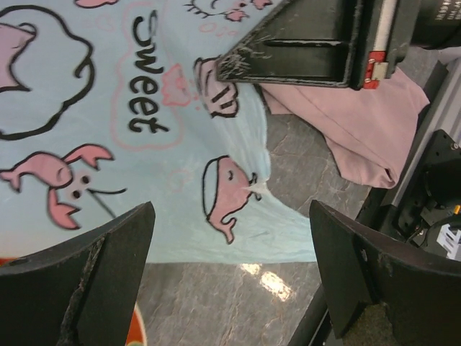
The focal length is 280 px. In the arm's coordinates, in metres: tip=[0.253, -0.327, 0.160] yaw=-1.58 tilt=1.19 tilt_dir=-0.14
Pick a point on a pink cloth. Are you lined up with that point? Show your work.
Pink cloth: pixel (360, 122)
Going straight down, the gripper lands at: (186, 233)
Gap right in the image ≈ 0.210 m
Gap up in the image ≈ 0.139 m
Image right, in the arm's axes = (cos(yaw), sin(yaw)) = (cos(-1.58), sin(-1.58)) = (-0.009, -1.000)
Image up, in the arm's axes = (-sin(yaw), cos(yaw)) = (1.000, -0.009)
Move = gap right × image right + gap up × image up = 0.210 × (-0.009, -1.000) + 0.139 × (1.000, -0.009) = (0.137, -0.211) m
Goal = tip + move = (0.253, -0.327) + (0.137, -0.211) = (0.390, -0.538) m
Length of the move = √(0.137² + (-0.211)²) = 0.252 m
Lined up (within 0.02 m)? 0.252 ≥ 0.02, so no
